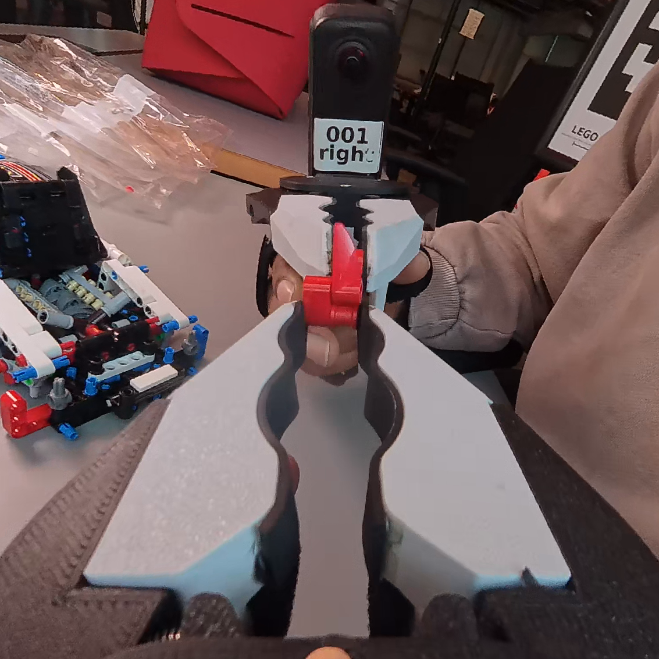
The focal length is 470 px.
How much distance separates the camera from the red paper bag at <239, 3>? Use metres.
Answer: about 0.876 m
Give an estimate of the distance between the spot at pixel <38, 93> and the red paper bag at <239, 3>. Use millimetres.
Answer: about 521 mm
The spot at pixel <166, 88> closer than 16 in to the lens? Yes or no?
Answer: no
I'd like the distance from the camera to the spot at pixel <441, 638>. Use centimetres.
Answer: about 5.4 cm
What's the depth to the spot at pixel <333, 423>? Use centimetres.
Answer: about 29.6 cm
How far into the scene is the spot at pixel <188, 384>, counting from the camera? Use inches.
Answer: about 3.9 in
